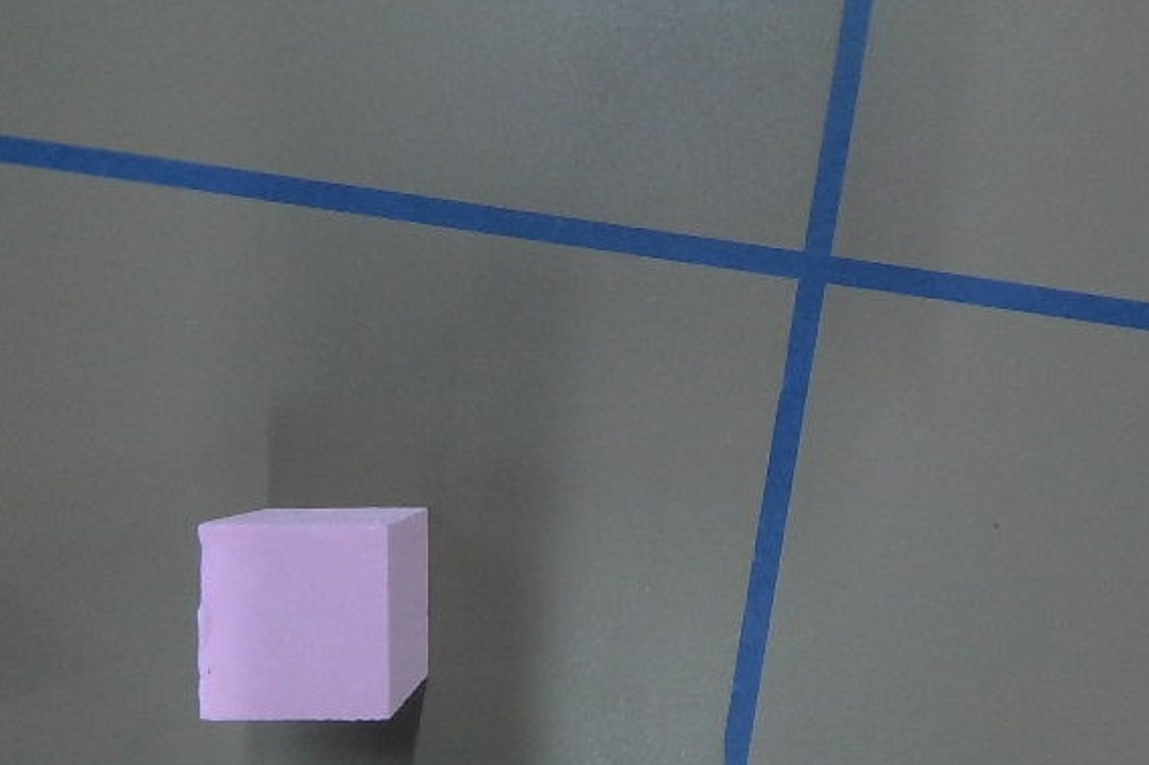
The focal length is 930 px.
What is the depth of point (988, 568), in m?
0.351
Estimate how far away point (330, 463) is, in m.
0.354
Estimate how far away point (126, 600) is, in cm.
35.8
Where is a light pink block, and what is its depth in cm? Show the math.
Position in the image: (314, 594)
Edge pixels: (200, 614), (427, 614)
Size in pixels = 427 − 200 = 227 px
Actual size ≈ 7.6 cm
Distance from the camera = focal length × actual size / size in pixels = 930 × 7.6 / 227 = 31.1 cm
